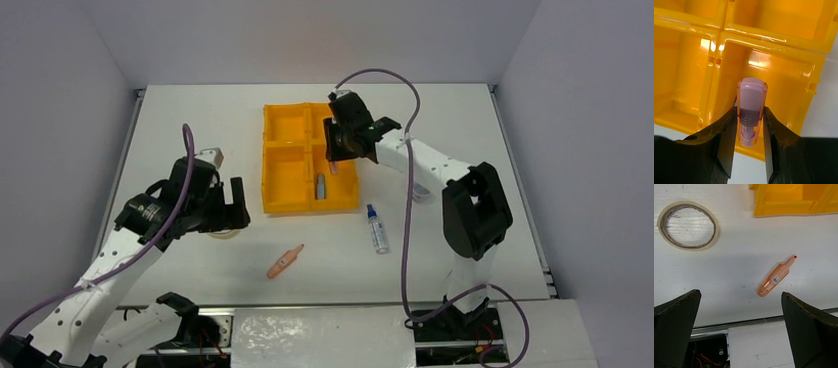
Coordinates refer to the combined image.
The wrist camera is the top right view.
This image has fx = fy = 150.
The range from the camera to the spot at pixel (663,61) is 24.8 cm.
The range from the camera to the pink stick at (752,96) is 13.0 cm.
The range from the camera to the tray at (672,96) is 29.0 cm.
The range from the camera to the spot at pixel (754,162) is 28.0 cm.
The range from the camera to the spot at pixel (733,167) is 29.4 cm.
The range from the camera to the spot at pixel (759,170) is 28.1 cm.
